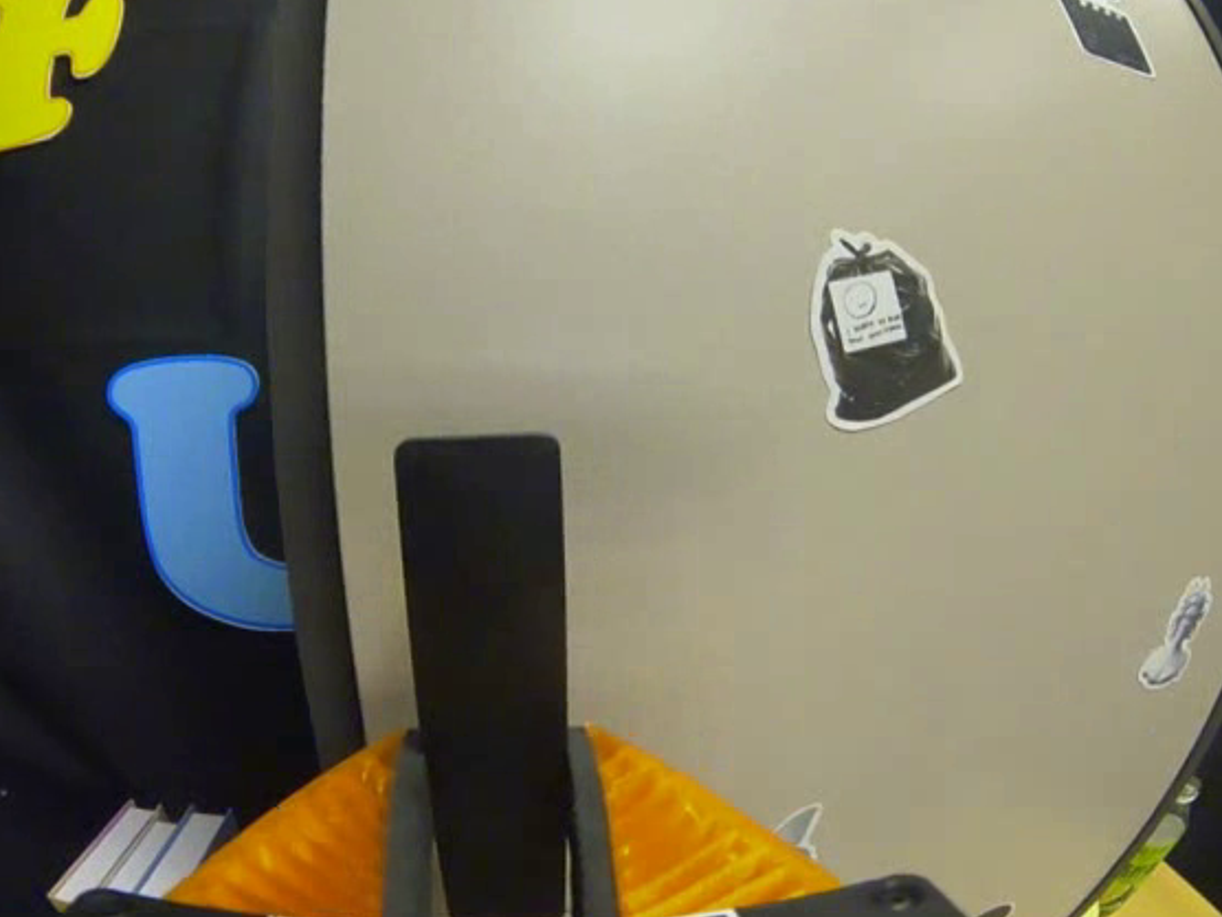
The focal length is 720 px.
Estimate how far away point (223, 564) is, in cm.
60.3
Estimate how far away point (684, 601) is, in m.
0.162
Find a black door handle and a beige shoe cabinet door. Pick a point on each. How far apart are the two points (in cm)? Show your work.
Black door handle: pixel (482, 667), depth ≈ 13.2 cm
Beige shoe cabinet door: pixel (796, 273), depth ≈ 15.4 cm
Gap across the image ≈ 11.8 cm
Depth gap = 15.4 - 13.2 = 2.2 cm
Total distance = sqrt(gap across the image^2 + depth gap^2) = sqrt(11.8^2 + 2.2^2) = 12.0 cm
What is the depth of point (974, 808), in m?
0.176
